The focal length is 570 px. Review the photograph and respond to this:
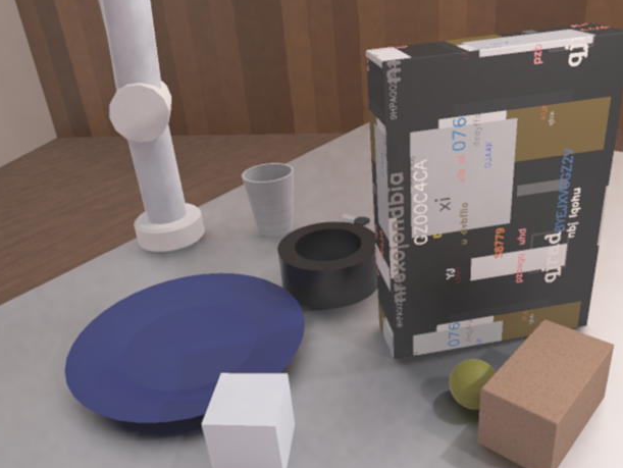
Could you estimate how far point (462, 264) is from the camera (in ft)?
1.63

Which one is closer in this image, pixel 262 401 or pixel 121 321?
pixel 262 401

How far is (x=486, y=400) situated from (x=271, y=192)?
41.3 cm

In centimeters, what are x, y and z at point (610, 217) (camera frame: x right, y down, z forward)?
(38.6, -2.1, 73.8)

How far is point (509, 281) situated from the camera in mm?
512

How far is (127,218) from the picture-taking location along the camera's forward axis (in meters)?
2.42

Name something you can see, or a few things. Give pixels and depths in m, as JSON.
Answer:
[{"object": "box", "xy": [490, 182], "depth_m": 0.465}, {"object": "cup", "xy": [270, 197], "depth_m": 0.746}, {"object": "cube", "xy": [250, 425], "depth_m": 0.404}]

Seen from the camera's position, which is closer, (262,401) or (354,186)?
(262,401)

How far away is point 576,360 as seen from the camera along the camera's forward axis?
429mm

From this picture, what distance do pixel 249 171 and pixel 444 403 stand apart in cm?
42.6

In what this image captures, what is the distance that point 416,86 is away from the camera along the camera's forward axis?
1.381ft

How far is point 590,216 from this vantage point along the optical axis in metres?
0.49

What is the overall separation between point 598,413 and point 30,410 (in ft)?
1.60

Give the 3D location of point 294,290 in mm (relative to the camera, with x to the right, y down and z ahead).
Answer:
(-19, 61, 625)

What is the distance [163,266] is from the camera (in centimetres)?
73.4

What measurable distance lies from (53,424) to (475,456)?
35.5cm

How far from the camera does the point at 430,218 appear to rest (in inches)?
18.59

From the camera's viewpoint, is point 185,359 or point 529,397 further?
point 185,359
